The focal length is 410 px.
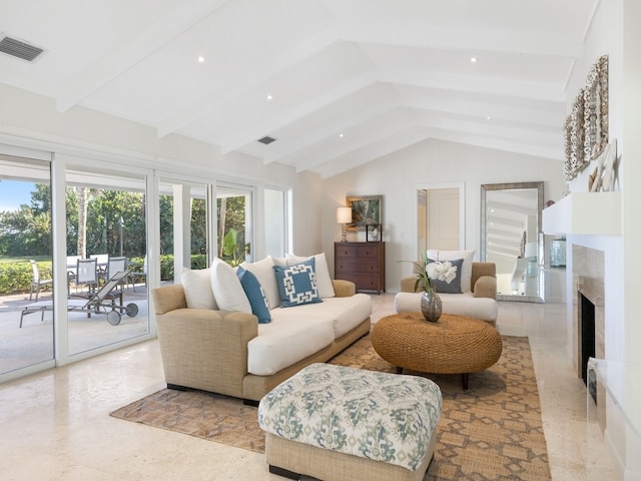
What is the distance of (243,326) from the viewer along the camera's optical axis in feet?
9.03

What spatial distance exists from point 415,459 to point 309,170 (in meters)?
6.79

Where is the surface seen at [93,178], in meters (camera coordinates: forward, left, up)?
(4.12, 2.26, 0.61)

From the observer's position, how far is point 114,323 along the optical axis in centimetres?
442

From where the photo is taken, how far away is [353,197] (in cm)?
831

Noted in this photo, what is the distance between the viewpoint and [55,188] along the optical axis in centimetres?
373

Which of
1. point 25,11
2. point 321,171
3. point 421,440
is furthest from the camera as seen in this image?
point 321,171

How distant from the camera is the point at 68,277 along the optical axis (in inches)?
154

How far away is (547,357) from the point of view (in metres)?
3.85

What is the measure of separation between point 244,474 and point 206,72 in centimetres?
342

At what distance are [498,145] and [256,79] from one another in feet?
14.7

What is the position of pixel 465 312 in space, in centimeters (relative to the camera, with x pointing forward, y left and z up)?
(440, -154, -76)

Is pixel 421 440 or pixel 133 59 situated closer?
pixel 421 440

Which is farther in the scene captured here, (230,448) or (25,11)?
(25,11)

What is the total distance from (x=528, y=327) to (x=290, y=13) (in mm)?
4396

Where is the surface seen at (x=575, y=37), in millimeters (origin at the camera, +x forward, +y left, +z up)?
(2969, -1829, 1456)

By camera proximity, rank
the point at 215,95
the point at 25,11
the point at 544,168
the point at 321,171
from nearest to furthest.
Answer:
1. the point at 25,11
2. the point at 215,95
3. the point at 544,168
4. the point at 321,171

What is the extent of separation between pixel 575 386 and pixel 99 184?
15.1 feet

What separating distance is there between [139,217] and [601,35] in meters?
4.36

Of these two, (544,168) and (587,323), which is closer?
(587,323)

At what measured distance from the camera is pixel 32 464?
2.11 m

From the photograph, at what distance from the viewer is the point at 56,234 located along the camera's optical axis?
3.73 m

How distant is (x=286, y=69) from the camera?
4195 millimetres
